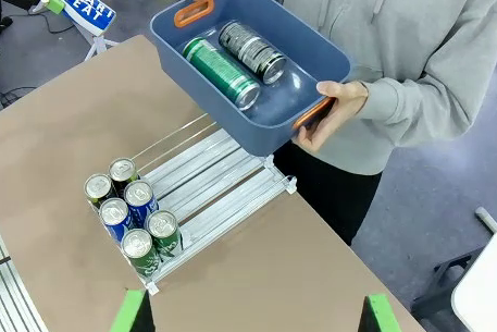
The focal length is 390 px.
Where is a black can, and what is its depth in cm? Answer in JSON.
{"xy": [239, 38], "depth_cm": 60.5}
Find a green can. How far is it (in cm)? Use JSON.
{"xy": [226, 76], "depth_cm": 56.2}
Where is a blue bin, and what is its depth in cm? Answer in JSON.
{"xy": [246, 2], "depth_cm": 62.9}
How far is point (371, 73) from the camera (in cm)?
65.6
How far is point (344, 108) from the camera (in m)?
0.531
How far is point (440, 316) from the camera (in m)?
1.581
